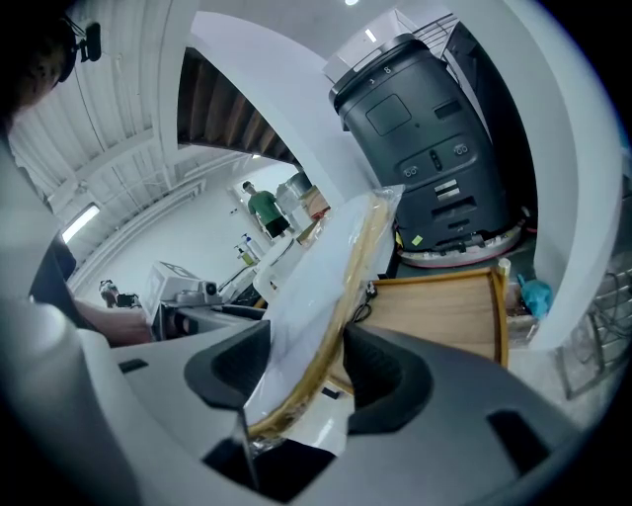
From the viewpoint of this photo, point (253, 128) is 164.7 cm away.
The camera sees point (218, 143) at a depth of 169.3 cm.
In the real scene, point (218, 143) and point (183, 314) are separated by 256.4 cm, point to point.
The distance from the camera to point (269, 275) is 36.8 cm.
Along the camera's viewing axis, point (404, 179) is 55.7 cm out.
